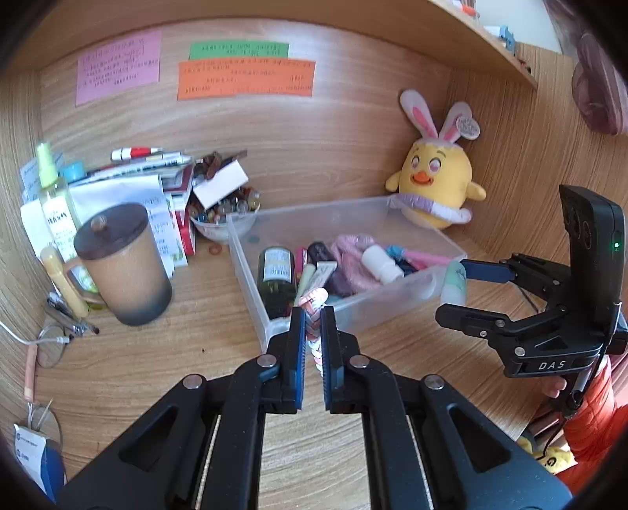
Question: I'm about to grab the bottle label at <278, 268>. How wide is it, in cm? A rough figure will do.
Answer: 3

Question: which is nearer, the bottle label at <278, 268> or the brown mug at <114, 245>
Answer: brown mug

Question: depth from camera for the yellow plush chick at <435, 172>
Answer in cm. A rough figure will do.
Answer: 37

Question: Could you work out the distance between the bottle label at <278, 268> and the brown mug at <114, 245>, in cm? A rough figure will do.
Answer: 16

